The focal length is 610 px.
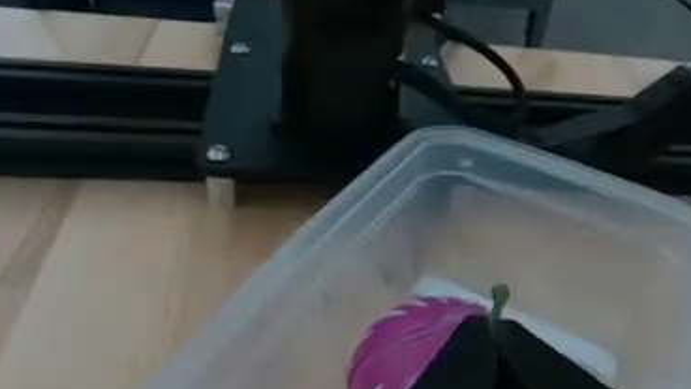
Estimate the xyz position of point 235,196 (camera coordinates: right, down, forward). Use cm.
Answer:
(-4.8, 0.2, 28.6)

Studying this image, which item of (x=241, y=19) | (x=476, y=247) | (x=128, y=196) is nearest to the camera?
(x=476, y=247)

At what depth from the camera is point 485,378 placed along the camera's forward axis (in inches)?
3.01

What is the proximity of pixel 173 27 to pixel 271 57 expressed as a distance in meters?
0.119

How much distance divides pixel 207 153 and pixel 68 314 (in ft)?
0.271

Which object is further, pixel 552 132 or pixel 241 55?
pixel 241 55

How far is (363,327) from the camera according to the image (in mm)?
224

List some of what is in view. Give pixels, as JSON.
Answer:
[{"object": "green stem", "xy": [496, 299]}, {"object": "purple-and-white striped ball", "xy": [400, 359]}]

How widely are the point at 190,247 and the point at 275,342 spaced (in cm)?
6.4

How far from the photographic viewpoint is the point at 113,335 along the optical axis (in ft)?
0.715

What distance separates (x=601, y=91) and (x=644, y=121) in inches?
5.35

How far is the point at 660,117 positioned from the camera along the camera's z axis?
0.278m

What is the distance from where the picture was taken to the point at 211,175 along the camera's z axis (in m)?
0.263

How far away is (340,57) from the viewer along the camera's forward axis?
0.858 ft

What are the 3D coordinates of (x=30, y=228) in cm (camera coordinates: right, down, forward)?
(-12.4, 1.4, 26.2)

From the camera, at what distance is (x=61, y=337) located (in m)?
0.217

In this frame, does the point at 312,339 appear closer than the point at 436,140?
Yes

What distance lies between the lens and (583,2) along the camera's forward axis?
270.3 cm
